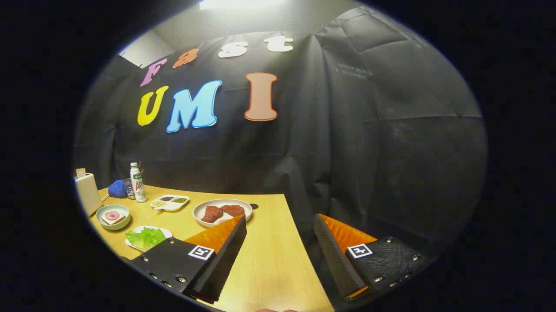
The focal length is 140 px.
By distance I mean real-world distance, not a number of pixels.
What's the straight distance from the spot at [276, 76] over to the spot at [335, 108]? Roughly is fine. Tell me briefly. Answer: My estimate is 14 inches.
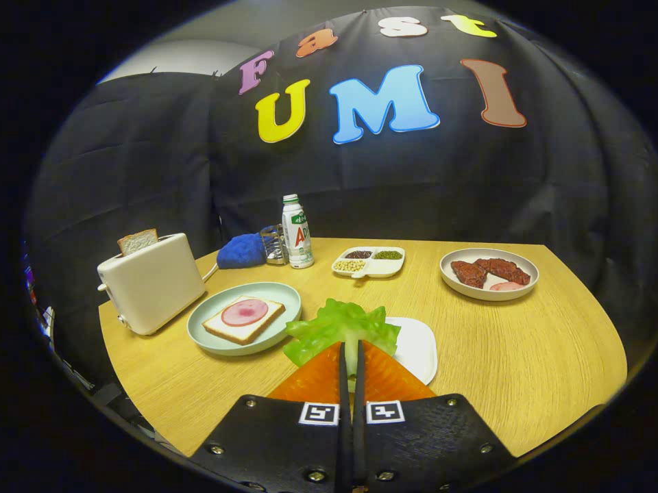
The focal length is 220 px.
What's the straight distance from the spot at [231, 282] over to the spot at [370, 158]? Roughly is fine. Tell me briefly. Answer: My estimate is 23 inches.
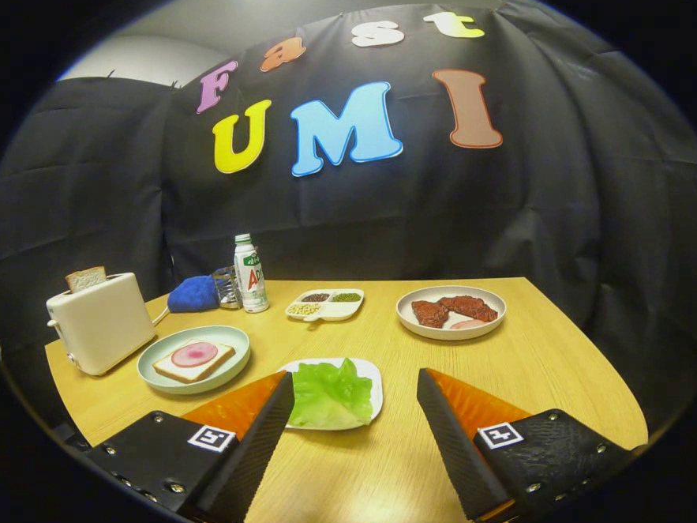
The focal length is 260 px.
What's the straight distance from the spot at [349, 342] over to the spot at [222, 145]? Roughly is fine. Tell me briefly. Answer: My estimate is 38 inches.
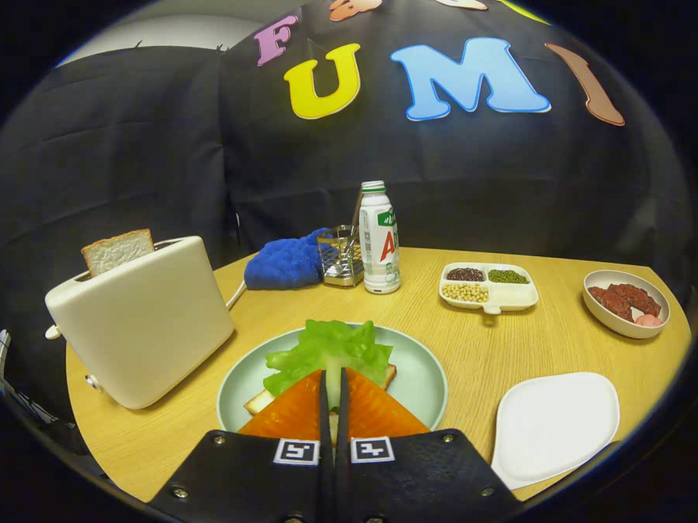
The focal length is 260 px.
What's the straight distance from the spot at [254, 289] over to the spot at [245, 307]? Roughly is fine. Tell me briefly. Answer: My estimate is 3 inches.
